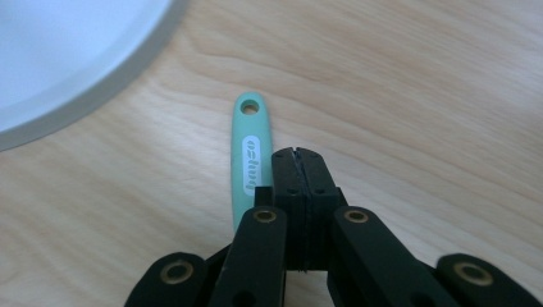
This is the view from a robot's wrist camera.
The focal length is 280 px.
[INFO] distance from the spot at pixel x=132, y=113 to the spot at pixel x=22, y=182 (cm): 5
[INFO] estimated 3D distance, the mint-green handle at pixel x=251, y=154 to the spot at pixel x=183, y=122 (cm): 4
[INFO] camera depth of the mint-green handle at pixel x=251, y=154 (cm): 10
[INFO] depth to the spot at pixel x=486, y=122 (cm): 12
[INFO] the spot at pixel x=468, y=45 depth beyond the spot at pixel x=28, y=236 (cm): 3
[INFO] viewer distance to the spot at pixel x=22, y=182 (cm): 11
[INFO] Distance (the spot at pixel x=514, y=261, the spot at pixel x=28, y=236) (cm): 19
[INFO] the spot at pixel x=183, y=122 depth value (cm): 12
